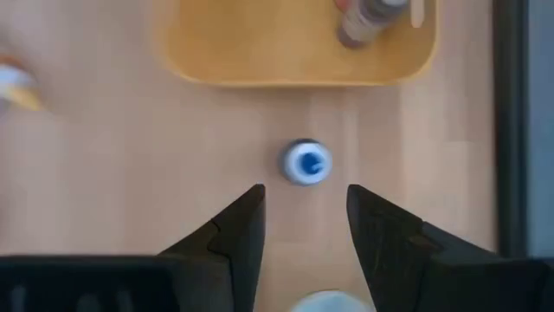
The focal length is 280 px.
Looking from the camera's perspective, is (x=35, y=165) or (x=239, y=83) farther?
(x=35, y=165)

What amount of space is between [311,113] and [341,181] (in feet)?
0.24

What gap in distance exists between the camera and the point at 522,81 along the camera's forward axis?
26.5 centimetres

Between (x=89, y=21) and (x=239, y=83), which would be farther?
(x=89, y=21)

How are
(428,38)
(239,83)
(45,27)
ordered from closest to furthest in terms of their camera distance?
(428,38), (239,83), (45,27)

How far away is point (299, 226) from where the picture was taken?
27.3cm

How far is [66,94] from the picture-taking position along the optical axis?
26.2 cm

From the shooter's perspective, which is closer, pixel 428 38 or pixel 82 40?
pixel 428 38

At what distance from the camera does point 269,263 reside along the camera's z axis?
0.27 m

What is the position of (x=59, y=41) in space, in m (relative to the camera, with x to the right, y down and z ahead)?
(-0.204, -0.109, 0.261)

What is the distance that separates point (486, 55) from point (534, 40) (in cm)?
3.9

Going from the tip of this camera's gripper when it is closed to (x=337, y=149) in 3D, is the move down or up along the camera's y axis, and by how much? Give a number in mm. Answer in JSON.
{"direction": "up", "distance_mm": 26}

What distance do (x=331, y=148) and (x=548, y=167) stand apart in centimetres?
21.2

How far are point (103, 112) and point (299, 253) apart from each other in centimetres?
23.1

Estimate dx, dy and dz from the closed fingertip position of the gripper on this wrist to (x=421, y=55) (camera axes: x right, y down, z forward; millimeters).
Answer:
(97, -93, 98)

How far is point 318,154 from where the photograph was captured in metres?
0.25

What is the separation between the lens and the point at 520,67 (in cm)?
26.4

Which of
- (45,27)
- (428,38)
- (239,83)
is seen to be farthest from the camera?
(45,27)

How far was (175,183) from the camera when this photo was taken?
0.877 ft

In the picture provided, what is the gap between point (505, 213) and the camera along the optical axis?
0.28 metres

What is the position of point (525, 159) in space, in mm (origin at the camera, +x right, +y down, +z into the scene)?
(246, 2, 275)

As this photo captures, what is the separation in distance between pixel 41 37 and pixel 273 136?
23.5cm

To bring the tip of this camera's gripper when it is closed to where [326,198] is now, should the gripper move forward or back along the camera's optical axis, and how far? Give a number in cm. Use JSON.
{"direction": "forward", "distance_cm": 16.4}

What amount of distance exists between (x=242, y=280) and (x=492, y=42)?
0.34 meters

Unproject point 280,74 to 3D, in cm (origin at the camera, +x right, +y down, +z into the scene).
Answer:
(0.3, -7.9, 26.7)

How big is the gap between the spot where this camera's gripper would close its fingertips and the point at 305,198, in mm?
166

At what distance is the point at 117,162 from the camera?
265mm
